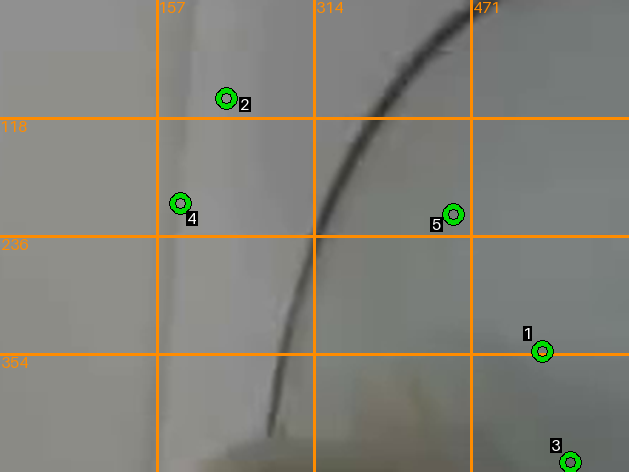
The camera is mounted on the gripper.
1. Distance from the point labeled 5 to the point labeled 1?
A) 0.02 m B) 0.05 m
B
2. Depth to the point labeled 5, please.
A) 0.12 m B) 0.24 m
B
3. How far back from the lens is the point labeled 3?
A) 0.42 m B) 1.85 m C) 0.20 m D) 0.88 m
C
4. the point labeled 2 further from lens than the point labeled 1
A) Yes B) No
A
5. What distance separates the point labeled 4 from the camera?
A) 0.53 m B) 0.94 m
A
